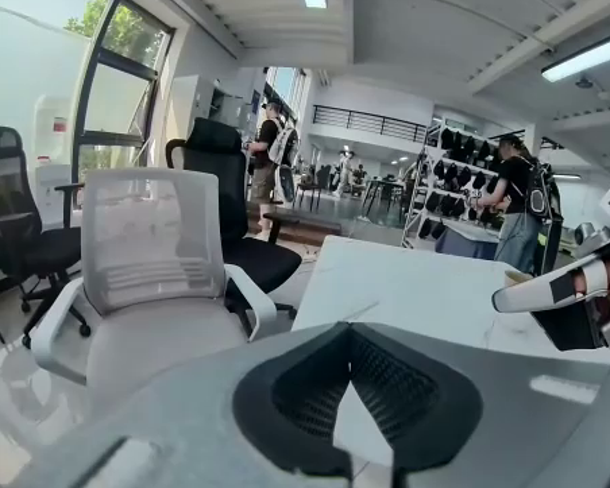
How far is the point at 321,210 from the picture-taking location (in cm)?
357.9

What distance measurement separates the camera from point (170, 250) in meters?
0.648

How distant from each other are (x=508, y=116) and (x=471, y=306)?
400.8cm

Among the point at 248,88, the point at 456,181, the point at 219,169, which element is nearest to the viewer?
the point at 219,169

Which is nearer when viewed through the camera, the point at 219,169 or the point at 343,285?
the point at 343,285

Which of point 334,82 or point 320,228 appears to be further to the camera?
point 334,82

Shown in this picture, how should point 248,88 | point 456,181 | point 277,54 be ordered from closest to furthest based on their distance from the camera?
point 456,181
point 277,54
point 248,88

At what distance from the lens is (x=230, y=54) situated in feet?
8.026

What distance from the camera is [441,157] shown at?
2031 mm

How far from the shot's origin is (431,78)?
213.9 cm

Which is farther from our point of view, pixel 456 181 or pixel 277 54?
pixel 277 54

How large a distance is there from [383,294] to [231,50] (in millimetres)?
3910

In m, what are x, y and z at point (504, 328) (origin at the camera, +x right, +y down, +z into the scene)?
(0.326, 0.157, 0.237)

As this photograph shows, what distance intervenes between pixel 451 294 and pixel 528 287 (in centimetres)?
26.7

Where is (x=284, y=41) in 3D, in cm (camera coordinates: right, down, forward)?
(-47.2, -301.3, 226.5)

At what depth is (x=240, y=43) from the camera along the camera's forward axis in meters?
2.421

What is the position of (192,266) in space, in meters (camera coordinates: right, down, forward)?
(-0.389, 0.080, 0.688)

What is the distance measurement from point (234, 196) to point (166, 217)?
61.5cm

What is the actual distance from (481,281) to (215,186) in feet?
2.865

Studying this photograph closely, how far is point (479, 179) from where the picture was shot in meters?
1.965

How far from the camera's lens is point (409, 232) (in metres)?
2.857

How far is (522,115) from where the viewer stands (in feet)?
5.855

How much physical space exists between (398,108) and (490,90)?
2.081m
